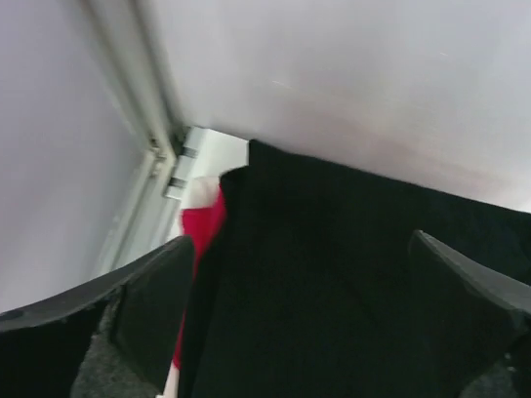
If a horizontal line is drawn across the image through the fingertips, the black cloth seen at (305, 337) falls below it.
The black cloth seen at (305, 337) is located 11.9 centimeters from the end effector's fingertips.
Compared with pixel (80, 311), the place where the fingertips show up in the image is higher.
